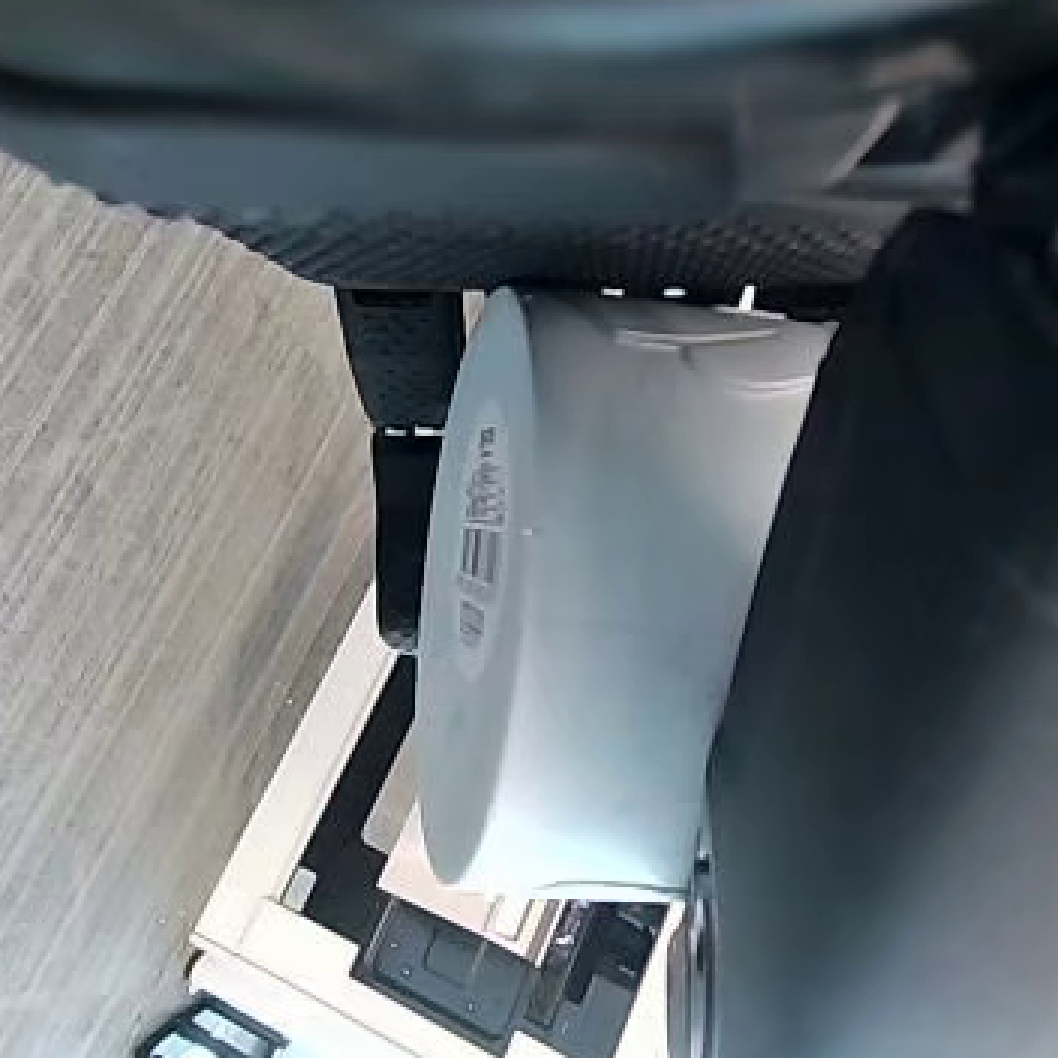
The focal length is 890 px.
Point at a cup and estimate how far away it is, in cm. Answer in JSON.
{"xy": [581, 629], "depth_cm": 8.0}
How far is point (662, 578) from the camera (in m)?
0.08
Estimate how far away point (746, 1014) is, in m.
0.07
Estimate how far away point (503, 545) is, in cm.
8.4
